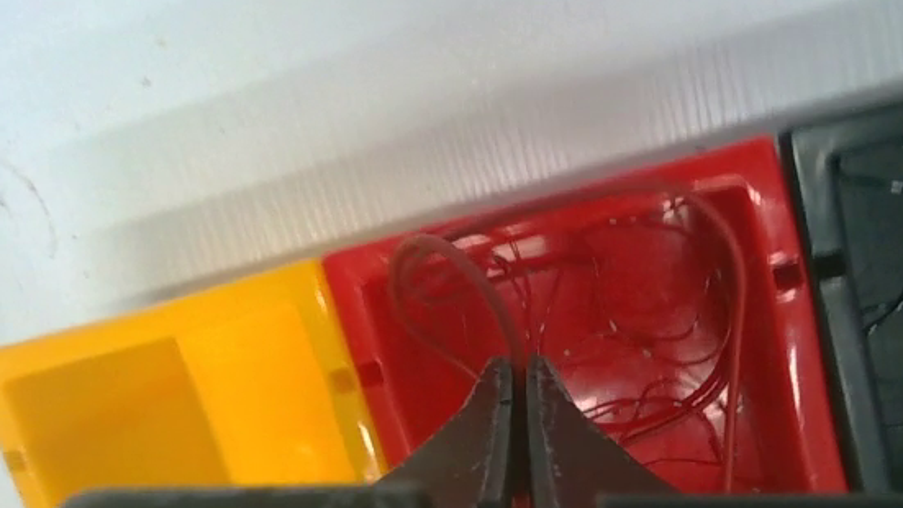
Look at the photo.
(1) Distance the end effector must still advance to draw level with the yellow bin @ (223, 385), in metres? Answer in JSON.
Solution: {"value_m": 0.056}
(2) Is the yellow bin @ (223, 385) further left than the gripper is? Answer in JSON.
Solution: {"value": true}
